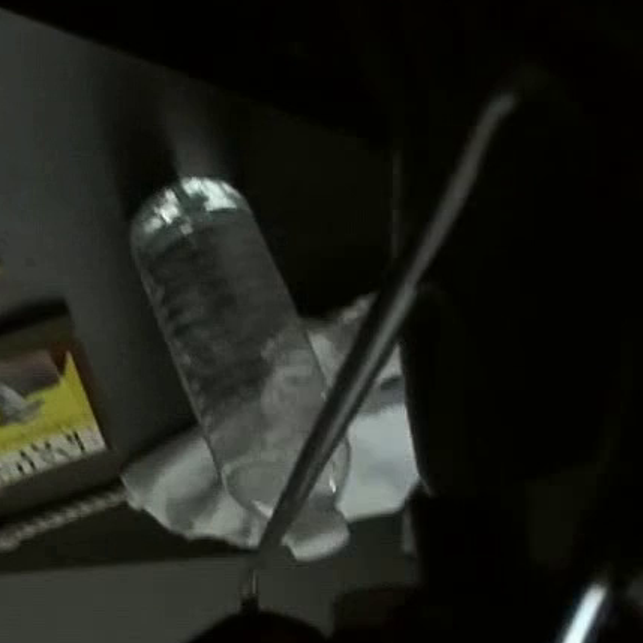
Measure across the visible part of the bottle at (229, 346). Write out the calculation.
Real span ≈ 6.1 cm
Endpoints: (177, 368), (299, 317)
Span in pixels = sqrt((299 - 177)^2 + (368 - 317)^2) = 132 px
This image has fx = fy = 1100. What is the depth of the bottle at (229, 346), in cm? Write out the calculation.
Depth = focal length * real span / span in pixels = 1100 * 6.1 / 132 = 50.8 cm
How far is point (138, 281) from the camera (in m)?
0.596
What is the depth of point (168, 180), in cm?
52.4
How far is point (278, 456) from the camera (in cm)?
49.1
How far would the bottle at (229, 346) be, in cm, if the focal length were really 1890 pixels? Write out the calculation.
Depth = focal length * real span / span in pixels = 1890 * 6.1 / 132 = 87.3 cm
